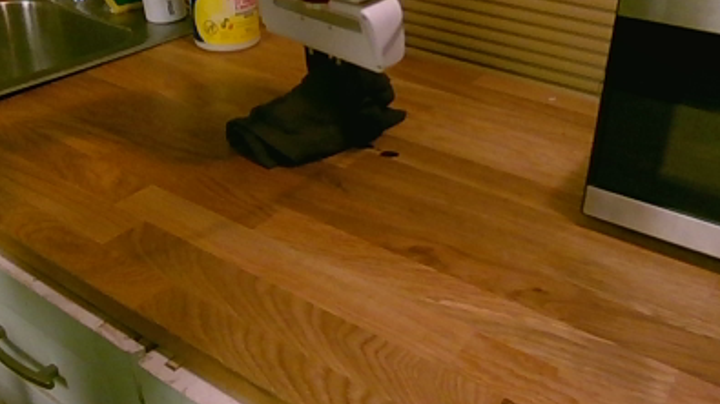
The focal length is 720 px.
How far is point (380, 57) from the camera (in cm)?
73.3
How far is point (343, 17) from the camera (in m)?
0.753
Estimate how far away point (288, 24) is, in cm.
82.4
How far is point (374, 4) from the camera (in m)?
0.716
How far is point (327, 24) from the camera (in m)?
0.775
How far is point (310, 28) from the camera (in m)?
0.798
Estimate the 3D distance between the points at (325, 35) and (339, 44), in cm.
2.3
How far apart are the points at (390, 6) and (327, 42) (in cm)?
9.6
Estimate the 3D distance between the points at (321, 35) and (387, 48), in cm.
9.5
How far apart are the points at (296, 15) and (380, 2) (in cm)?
12.7
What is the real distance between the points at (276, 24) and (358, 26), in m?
0.141
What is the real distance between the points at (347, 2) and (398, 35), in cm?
6.1
